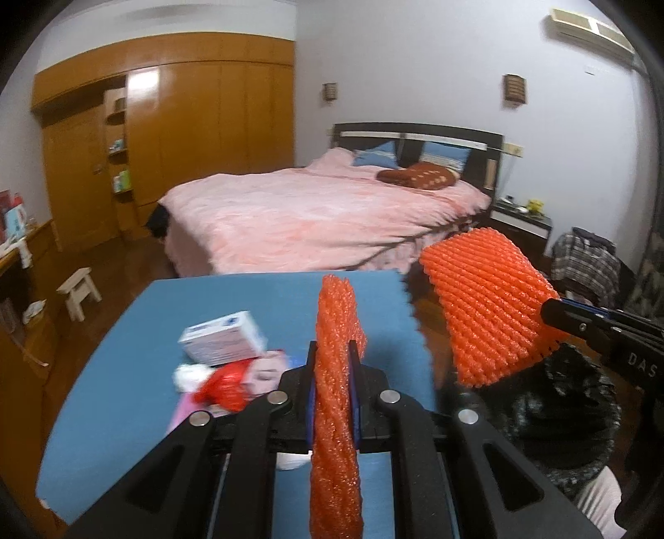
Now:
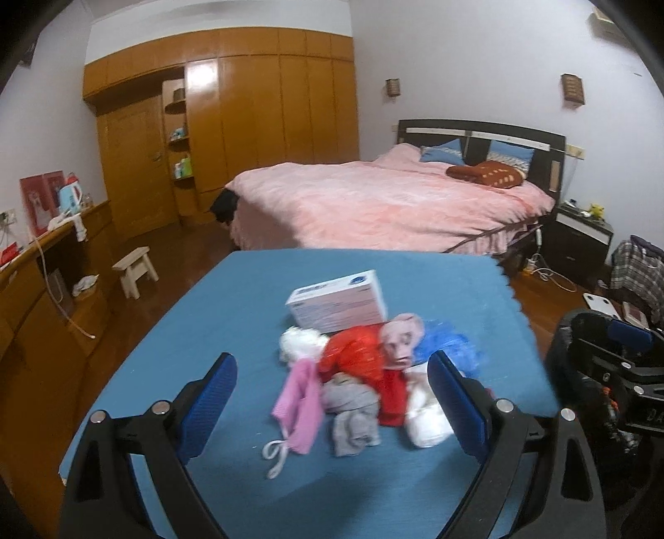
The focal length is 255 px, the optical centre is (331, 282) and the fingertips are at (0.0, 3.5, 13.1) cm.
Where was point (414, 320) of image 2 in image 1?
[278, 357]
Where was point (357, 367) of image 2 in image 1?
[223, 402]
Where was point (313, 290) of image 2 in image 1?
[200, 329]
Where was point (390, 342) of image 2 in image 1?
[245, 382]
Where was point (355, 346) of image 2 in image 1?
[220, 384]
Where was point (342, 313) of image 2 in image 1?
[223, 349]
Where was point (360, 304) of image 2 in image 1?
[235, 342]
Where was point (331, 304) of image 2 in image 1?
[212, 343]
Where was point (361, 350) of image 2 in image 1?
[225, 387]
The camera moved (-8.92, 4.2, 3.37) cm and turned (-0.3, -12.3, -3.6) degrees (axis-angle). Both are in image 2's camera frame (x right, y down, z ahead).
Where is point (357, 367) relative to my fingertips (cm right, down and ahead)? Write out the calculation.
In image 1: (223, 402)
Lens distortion: too large to triangulate
Estimated depth: about 20.7 cm
Right of the camera: about 2.1 cm
Down from the camera: about 7.3 cm
Offset = (right, down, depth) - fingertips = (2.1, 7.3, 20.7) - (0.0, 3.5, 13.1) = (2.1, 3.8, 7.6) cm
Between the fingers? no
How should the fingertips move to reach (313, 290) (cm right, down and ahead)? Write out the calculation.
In image 1: (200, 329)
Lens distortion: too large to triangulate
Estimated depth: about 30.1 cm
Right of the camera = (x - centre x) * depth / focal length = (313 - 331) * 30.1 / 255 = -2.1 cm
Down from the camera = (y - centre y) * depth / focal length = (290 - 282) * 30.1 / 255 = 0.9 cm
Offset = (right, down, depth) - fingertips = (-2.1, 0.9, 30.1) - (0.0, 3.5, 13.1) = (-2.1, -2.6, 17.0) cm
Between the fingers? no
